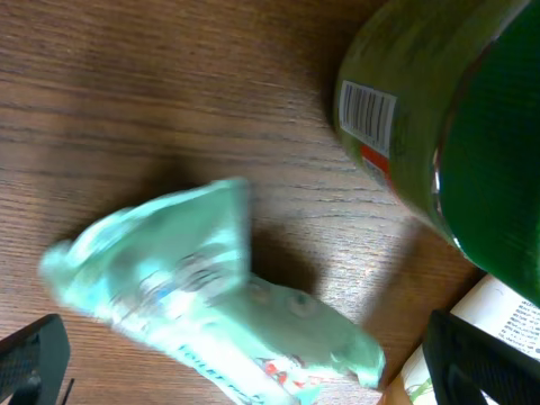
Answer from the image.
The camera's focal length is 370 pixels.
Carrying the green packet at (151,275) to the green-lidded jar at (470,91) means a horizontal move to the right in the frame.
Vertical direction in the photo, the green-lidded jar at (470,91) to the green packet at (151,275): down.
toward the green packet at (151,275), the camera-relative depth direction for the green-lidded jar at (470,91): farther
